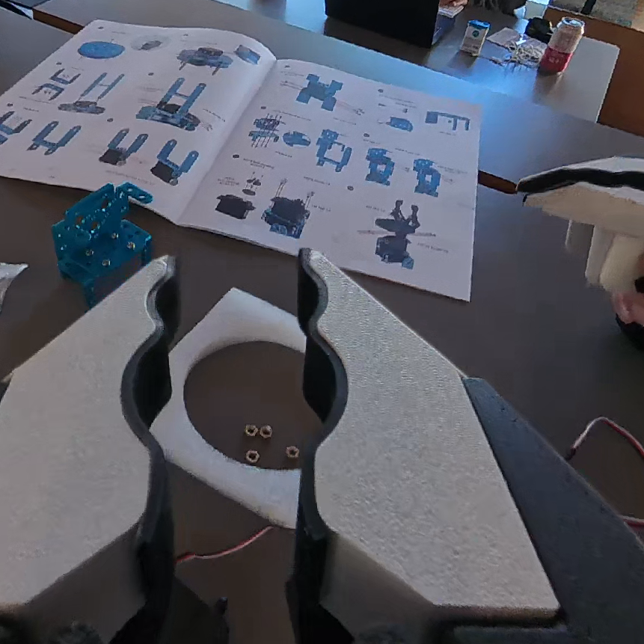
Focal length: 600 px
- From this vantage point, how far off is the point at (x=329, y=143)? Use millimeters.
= 524
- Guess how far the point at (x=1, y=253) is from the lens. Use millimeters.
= 372
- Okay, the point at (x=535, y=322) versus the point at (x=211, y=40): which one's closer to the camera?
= point at (x=535, y=322)
